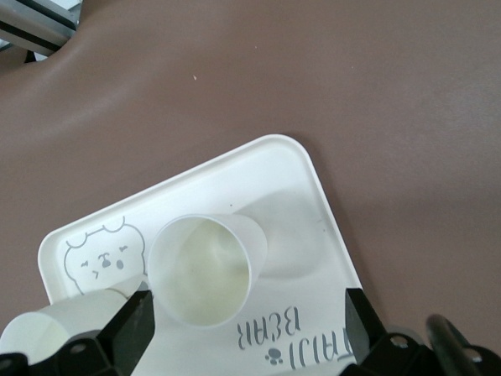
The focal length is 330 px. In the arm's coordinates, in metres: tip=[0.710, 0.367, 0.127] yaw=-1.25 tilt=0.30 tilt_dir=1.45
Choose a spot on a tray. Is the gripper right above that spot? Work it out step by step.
Tray: at (288, 327)
Going straight down, the gripper lands at: (295, 245)
Offset right in the picture ≈ -0.008 m
Offset up in the picture ≈ -0.074 m
Picture right, in the arm's axes = (cos(yaw), sin(yaw)) = (cos(-1.25), sin(-1.25)) = (0.315, -0.949)
Picture up, in the arm's axes = (-sin(yaw), cos(yaw)) = (0.949, 0.315)
Move = offset right * picture right + offset up * picture up = -0.008 * (0.315, -0.949) + (-0.074) * (0.949, 0.315) = (-0.073, -0.016) m
Target = tip + move = (0.710, 0.367) + (-0.073, -0.016) = (0.637, 0.351) m
Distance to move = sqrt((-0.073)^2 + (-0.016)^2) = 0.075 m
Lined up (within 0.02 m)? 0.075 >= 0.02, so no
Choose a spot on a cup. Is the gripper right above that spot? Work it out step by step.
Cup: at (206, 262)
Going straight down, the gripper lands at: (295, 245)
Offset right in the picture ≈ -0.080 m
Offset up in the picture ≈ -0.017 m
Picture right, in the arm's axes = (cos(yaw), sin(yaw)) = (cos(-1.25), sin(-1.25)) = (0.315, -0.949)
Picture up, in the arm's axes = (-sin(yaw), cos(yaw)) = (0.949, 0.315)
Move = offset right * picture right + offset up * picture up = -0.080 * (0.315, -0.949) + (-0.017) * (0.949, 0.315) = (-0.041, 0.071) m
Target = tip + move = (0.710, 0.367) + (-0.041, 0.071) = (0.669, 0.438) m
Distance to move = sqrt((-0.041)^2 + 0.071^2) = 0.082 m
Lined up (within 0.02 m)? 0.082 >= 0.02, so no
